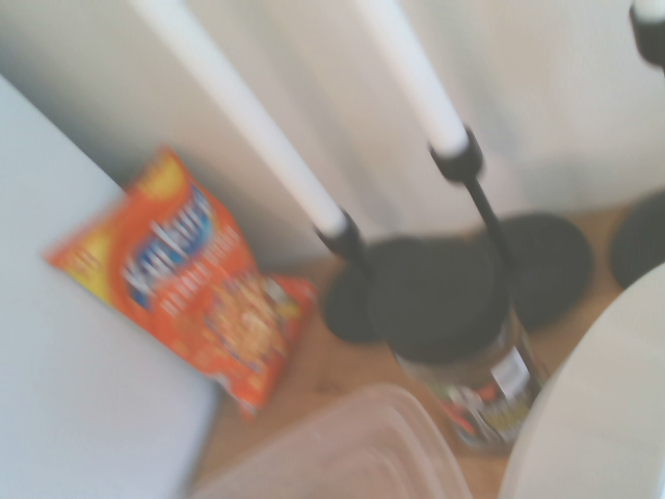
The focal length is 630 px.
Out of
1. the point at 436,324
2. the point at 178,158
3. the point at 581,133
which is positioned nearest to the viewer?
the point at 436,324

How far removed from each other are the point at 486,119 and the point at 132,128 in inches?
11.55

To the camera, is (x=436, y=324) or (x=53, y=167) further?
(x=53, y=167)

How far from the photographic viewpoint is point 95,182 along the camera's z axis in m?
0.522

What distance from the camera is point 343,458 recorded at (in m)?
0.438

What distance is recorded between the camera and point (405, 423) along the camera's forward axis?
0.430m

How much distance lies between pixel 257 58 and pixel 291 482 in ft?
0.973

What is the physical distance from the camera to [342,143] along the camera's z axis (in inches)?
18.71

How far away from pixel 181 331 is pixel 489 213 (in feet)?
0.864

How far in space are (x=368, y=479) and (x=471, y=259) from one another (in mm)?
197

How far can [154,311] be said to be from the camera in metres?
0.501

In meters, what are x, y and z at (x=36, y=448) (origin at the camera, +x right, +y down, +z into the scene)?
(-0.206, 0.141, 0.440)

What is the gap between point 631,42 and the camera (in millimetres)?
364

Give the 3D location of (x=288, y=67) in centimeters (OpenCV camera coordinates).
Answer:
(-3.2, -12.1, 43.0)

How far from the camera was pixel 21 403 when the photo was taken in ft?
1.423

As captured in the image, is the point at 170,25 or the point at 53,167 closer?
the point at 170,25

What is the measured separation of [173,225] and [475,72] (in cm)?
26.7

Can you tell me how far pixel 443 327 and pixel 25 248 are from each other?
0.325 metres

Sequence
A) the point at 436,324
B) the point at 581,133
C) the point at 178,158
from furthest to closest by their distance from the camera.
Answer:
the point at 178,158 > the point at 581,133 > the point at 436,324

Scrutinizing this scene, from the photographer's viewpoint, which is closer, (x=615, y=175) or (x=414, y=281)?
(x=414, y=281)

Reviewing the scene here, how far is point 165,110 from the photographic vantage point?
50.6cm

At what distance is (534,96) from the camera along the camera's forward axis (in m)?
0.403

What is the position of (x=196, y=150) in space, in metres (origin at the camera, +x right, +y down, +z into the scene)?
(-0.117, -0.081, 0.538)
